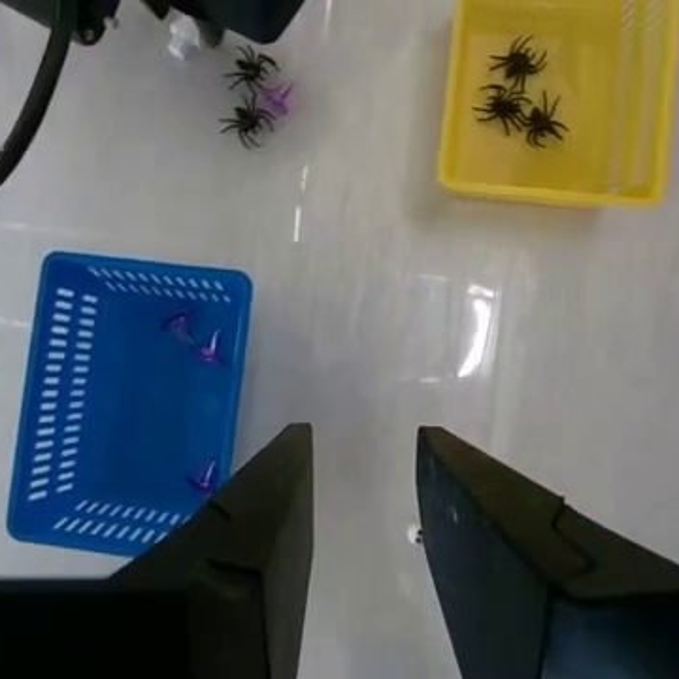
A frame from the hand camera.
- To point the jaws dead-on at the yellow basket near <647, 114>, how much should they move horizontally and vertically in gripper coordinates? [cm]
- 16.5 cm right, then 6.1 cm up
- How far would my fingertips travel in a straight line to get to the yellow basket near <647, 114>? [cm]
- 30.1 cm
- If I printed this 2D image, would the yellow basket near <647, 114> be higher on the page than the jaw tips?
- yep
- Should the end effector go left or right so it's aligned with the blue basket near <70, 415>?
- left
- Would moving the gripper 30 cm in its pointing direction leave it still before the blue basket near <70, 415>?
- nope
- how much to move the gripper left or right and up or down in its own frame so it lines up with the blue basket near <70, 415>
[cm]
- 15.2 cm left, then 10.5 cm down
